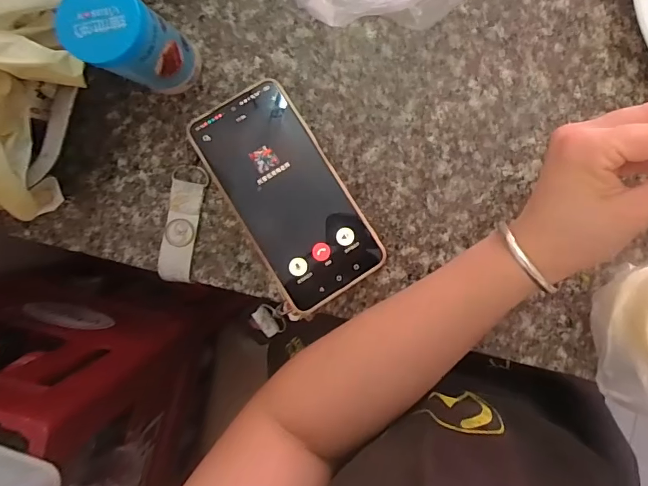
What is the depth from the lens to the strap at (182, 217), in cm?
33.3
